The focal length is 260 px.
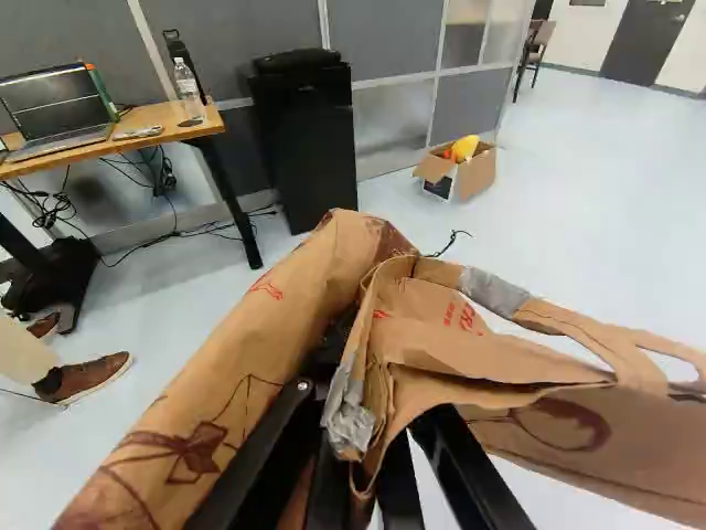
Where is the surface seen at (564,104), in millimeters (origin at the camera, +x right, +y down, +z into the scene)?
(2534, -2127, 3257)

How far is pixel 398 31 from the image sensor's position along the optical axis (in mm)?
1462

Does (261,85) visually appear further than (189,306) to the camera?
No

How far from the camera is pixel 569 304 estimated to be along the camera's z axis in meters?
1.129

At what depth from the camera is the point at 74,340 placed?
1.108 meters

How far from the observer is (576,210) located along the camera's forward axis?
162.0 cm

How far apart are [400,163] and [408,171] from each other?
8.7cm

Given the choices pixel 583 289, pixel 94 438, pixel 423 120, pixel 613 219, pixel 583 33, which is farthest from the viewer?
pixel 583 33

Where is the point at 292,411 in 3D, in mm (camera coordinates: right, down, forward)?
(-30, 58, 112)

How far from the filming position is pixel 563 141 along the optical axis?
2.393m

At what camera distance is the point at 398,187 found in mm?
1908

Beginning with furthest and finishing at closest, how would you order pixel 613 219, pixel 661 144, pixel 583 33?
pixel 583 33 > pixel 661 144 > pixel 613 219

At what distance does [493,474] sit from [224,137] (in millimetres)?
1694

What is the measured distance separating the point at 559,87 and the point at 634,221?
3672mm

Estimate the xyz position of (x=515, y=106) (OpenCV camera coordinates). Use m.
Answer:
(1.903, -2.077, 3.249)

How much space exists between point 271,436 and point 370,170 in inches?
80.26

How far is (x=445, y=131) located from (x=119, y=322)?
2.375 metres

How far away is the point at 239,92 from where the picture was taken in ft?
4.155

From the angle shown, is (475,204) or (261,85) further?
(475,204)

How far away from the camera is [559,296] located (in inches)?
45.58

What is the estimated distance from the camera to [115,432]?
2.779ft

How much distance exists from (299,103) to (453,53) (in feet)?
4.147

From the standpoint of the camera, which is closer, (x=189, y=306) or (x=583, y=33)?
(x=189, y=306)
